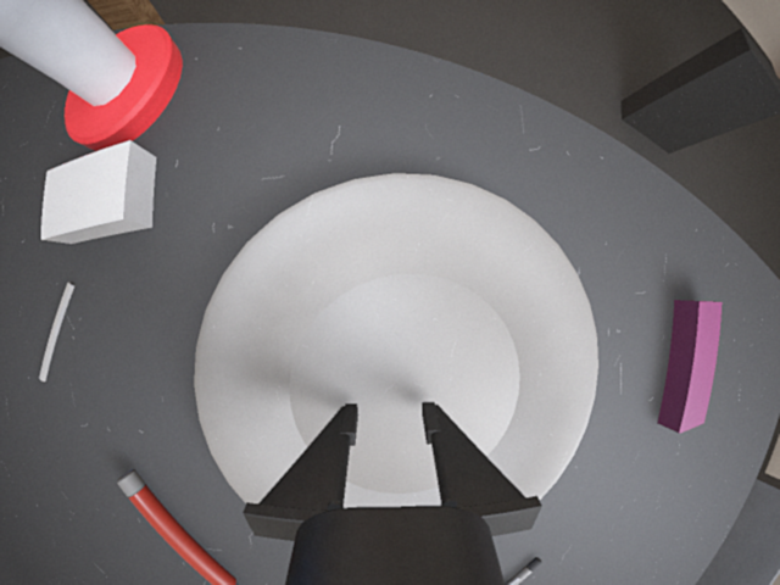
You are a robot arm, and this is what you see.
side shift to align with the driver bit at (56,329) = 22 centimetres to the left.
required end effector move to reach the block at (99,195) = 15 centimetres to the left, then 11 centimetres up, then 1 centimetre back.
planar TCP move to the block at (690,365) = 22 centimetres to the right, then 0 centimetres up.
